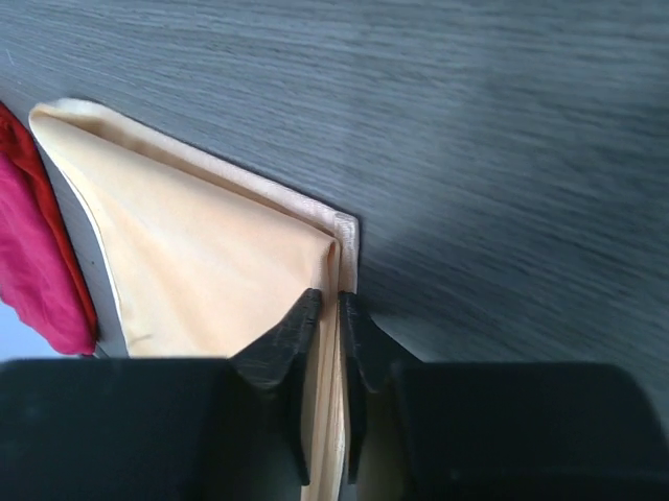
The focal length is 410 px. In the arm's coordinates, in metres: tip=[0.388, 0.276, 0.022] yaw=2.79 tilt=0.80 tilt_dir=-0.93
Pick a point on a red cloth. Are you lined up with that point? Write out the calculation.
Red cloth: pixel (43, 284)
Where the gripper would land if it went straight down: (339, 292)
Error right in the image: about -0.403 m
Error up in the image: about -0.153 m
Image right, in the arm's axes = (cos(yaw), sin(yaw)) = (cos(2.79), sin(2.79)) = (-0.939, 0.344)
Image up, in the arm's axes = (-sin(yaw), cos(yaw)) = (-0.344, -0.939)
Move = error right * image right + error up * image up = -0.403 * (-0.939, 0.344) + (-0.153) * (-0.344, -0.939) = (0.431, 0.005) m
Goal = tip + move = (0.388, 0.276) + (0.431, 0.005) = (0.819, 0.281) m
Distance to move = sqrt(0.431^2 + 0.005^2) = 0.431 m
Lined up (within 0.02 m)? 0.431 >= 0.02, so no
